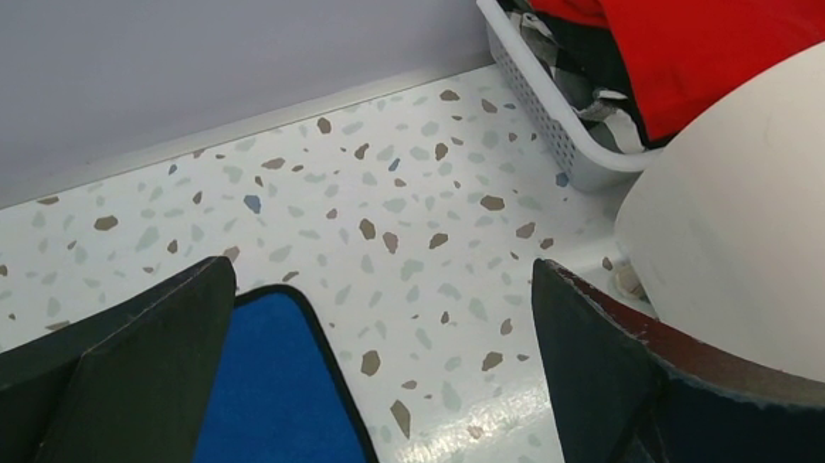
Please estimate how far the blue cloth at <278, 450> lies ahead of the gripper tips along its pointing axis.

0.031 m.

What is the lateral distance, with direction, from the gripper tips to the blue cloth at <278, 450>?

Left by 0.082 m.

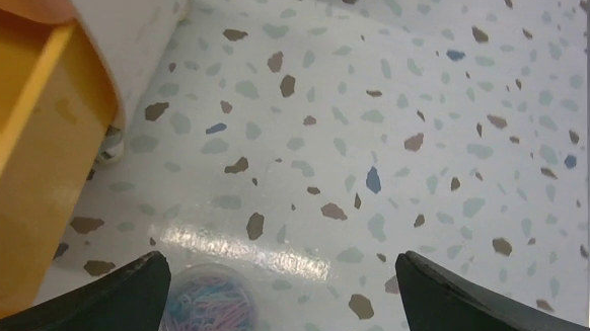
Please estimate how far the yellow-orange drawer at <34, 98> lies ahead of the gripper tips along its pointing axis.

0.015 m.

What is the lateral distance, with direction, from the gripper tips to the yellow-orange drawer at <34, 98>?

Left by 0.070 m.

